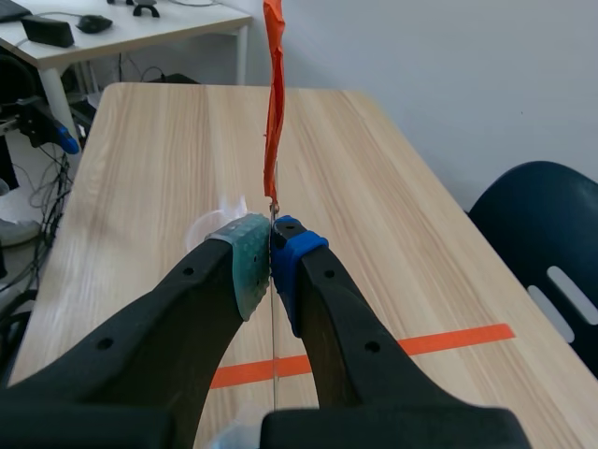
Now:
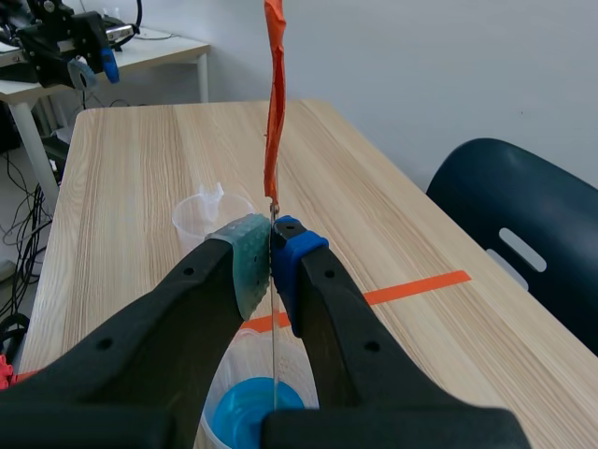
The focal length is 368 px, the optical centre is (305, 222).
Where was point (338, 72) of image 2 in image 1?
[387, 61]
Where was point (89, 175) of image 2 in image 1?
[108, 161]
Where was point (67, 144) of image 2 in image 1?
[97, 111]
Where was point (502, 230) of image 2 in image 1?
[551, 268]
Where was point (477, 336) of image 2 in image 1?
[517, 412]
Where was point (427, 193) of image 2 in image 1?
[470, 214]
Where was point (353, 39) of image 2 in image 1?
[408, 27]
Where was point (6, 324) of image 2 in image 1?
[16, 302]
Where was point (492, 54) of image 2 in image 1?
[568, 60]
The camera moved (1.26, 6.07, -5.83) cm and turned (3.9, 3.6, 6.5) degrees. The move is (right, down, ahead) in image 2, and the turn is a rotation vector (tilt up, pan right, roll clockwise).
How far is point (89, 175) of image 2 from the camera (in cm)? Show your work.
Match in image 1: (108, 161)
Lens distortion: small
Without the rotation = (108, 161) rotated by (-3.9, -3.6, -6.5) degrees = (74, 209)
Parallax in y = 209 − 175 = 34 px
Pixels from centre = 209 − 222 = -13 px
Depth = (focal length × move down − pixels from centre × move ahead) / parallax = (368 × 6.07 − (-13) × (-5.83)) / 34 = (2233.76 − 75.79) / 34 = 2157.97 / 34 = 63.5 cm
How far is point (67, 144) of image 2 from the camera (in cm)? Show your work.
Match in image 1: (97, 111)
Lens distortion: small
Without the rotation = (97, 111) rotated by (-3.9, -3.6, -6.5) degrees = (59, 160)
Parallax in y = 160 − 144 = 16 px
Pixels from centre = 160 − 222 = -62 px
Depth = (focal length × move down − pixels from centre × move ahead) / parallax = (368 × 6.07 − (-62) × (-5.83)) / 16 = (2233.76 − 361.46) / 16 = 1872.3 / 16 = 117.0 cm
